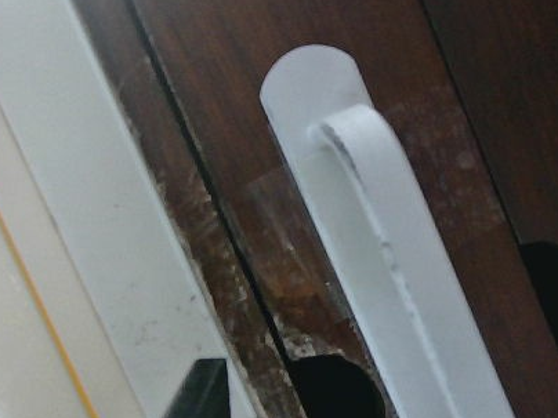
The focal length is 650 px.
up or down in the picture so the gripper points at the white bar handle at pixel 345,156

Up.

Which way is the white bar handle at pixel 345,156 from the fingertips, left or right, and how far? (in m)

0.017 meters left.

